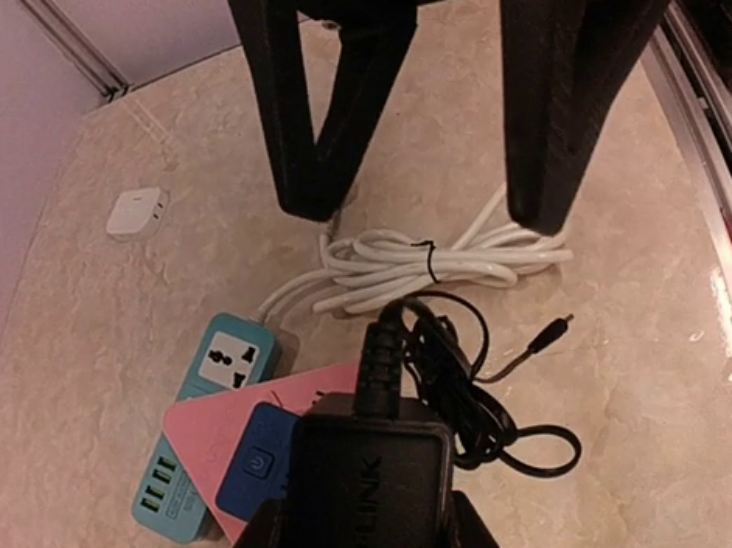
How far away from the viewer does point column 648, row 124 sit? 35.7cm
Pick the farther one: point column 246, row 197 or point column 686, row 295. Point column 246, row 197
Now find how far point column 648, row 124 is from point column 246, row 197. 34.2cm
